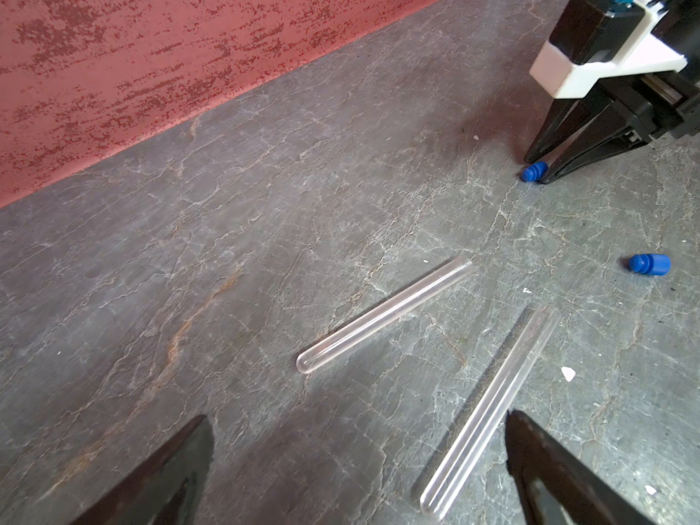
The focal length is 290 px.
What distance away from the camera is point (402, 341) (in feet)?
0.712

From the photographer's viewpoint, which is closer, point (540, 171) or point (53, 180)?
point (540, 171)

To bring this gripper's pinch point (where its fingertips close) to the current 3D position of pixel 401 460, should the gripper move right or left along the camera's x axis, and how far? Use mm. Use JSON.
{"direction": "right", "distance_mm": 28}

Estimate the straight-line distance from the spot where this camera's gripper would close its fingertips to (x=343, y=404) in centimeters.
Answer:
11.0

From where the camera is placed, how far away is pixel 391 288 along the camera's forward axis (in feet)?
0.791

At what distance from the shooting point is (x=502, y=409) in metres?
0.188

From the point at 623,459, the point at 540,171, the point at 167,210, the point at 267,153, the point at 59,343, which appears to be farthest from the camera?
the point at 267,153

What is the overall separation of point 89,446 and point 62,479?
0.019 meters

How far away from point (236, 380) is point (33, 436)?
0.135 metres

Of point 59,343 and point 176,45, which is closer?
point 59,343

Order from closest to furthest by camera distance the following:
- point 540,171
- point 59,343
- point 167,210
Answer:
point 59,343 → point 540,171 → point 167,210

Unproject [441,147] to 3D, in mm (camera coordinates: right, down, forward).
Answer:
(103, -121, 328)

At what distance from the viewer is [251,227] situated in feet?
0.943

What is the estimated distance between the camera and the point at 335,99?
395 millimetres

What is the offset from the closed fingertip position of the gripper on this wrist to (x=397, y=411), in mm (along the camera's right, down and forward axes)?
(28, 42, 98)

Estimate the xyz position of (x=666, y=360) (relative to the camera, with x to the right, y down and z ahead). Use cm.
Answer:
(21.7, 6.3, 19.3)

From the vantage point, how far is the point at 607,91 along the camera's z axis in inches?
9.17

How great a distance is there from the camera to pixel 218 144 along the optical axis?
363 millimetres

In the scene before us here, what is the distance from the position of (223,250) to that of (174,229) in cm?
6.2

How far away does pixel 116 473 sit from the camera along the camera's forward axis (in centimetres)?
18.9

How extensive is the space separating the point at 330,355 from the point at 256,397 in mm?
56

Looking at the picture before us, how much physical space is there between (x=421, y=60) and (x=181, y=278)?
0.423 metres

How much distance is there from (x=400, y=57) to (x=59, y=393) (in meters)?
0.525

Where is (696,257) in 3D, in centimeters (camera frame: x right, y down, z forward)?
(28.4, -0.4, 23.1)

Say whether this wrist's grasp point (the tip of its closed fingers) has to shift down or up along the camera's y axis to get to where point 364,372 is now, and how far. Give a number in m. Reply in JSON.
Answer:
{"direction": "down", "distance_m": 0.023}

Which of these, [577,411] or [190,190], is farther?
[190,190]

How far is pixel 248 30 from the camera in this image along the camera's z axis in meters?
0.402
